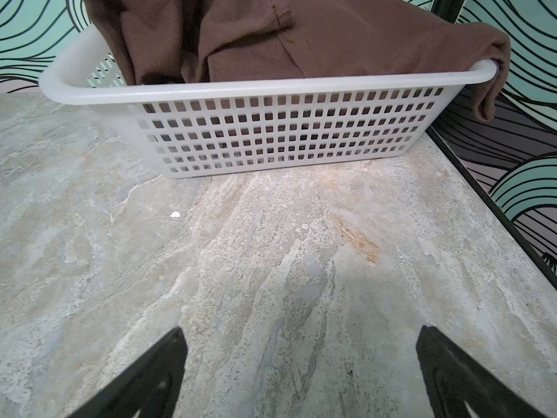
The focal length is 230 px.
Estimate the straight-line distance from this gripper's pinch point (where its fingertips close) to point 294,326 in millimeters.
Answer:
77

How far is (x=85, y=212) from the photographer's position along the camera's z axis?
0.237 m

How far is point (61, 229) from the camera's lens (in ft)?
0.740

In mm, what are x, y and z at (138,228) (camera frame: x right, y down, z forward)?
(-124, 16, 223)

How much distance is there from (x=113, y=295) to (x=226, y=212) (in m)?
0.102

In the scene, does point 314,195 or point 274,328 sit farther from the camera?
point 314,195

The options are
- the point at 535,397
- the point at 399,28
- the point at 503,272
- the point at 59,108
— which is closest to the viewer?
the point at 535,397

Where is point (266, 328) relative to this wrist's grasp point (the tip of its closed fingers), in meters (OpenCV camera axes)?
(-0.016, 0.029, 0.072)

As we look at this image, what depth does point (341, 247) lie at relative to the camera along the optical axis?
0.203m

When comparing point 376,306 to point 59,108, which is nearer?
point 376,306

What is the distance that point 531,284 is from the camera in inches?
6.92

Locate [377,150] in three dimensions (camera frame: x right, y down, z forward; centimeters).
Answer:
(11.0, -6.0, 24.9)

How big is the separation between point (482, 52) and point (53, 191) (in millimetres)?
420

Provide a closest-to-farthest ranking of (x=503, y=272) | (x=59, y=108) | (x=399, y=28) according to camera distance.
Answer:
(x=503, y=272), (x=399, y=28), (x=59, y=108)

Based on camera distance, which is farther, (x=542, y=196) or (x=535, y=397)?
(x=542, y=196)

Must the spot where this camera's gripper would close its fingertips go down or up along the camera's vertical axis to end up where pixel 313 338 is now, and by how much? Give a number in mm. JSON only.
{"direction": "down", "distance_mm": 34}

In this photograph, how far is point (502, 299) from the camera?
0.556ft

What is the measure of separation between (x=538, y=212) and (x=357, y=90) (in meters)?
0.266

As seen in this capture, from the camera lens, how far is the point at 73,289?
0.191 metres

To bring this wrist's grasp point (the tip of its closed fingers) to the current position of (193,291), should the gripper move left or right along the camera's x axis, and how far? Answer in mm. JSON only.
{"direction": "left", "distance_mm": 71}

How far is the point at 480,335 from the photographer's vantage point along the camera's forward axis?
0.511 feet

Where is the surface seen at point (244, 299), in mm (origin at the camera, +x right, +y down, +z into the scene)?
(-24, 63, 180)

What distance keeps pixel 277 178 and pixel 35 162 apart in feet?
0.874

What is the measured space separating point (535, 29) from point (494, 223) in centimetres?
21.2

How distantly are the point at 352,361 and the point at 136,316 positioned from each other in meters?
0.152

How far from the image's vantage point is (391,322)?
16.4 centimetres

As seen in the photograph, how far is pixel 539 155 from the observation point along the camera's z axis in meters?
0.236
